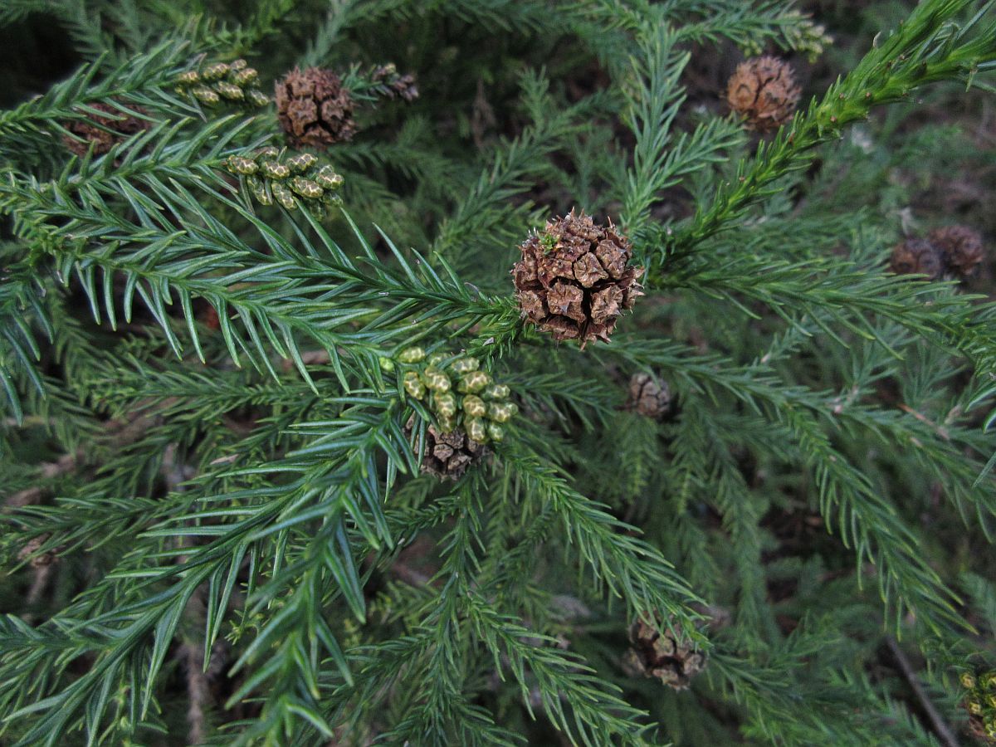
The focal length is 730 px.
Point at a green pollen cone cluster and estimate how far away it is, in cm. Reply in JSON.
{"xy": [458, 393], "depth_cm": 10.6}
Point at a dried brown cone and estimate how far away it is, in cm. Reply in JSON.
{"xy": [576, 279], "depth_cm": 11.4}
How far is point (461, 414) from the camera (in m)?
0.11
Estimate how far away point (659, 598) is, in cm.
12.6
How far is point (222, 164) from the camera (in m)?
0.13
